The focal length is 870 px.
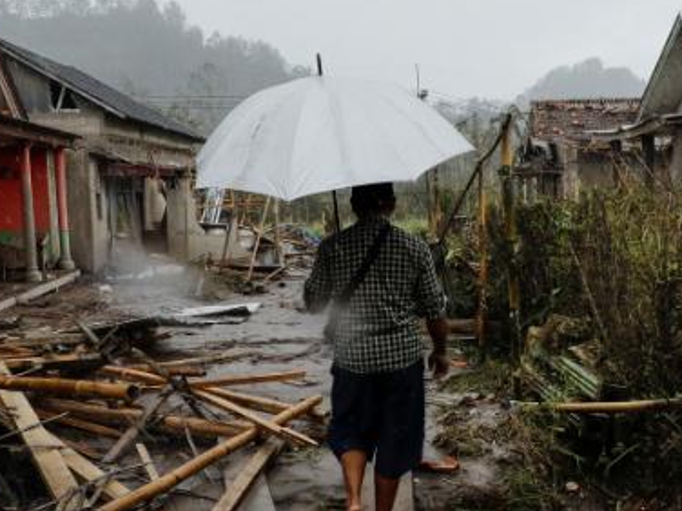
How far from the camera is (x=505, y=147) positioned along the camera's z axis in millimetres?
7852

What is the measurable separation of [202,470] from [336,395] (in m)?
1.34

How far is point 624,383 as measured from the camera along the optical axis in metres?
4.98

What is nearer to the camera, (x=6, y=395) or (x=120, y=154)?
(x=6, y=395)

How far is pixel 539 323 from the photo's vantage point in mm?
7939

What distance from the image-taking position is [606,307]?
560cm

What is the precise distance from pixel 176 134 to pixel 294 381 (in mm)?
20839

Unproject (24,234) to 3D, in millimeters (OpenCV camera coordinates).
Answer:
(-6337, -388, 17905)

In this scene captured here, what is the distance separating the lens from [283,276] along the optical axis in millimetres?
19776

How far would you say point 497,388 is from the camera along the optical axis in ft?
23.9

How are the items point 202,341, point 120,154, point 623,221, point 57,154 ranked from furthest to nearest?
point 120,154
point 57,154
point 202,341
point 623,221

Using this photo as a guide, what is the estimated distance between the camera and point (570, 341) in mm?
6656

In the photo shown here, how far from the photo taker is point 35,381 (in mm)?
5844

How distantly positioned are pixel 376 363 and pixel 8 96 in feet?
56.8

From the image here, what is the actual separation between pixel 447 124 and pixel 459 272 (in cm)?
623

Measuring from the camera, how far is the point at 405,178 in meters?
3.75

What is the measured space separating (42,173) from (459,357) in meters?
13.4

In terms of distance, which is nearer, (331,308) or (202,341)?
(331,308)

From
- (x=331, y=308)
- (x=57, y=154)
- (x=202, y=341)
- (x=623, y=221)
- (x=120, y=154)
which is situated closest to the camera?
(x=331, y=308)

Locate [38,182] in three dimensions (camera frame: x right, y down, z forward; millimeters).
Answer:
(-6508, -1561, 19312)

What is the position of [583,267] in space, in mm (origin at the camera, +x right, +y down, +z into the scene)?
(1736, 91, 6070)

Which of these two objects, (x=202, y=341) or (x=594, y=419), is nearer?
(x=594, y=419)

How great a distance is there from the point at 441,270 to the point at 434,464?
5846 millimetres
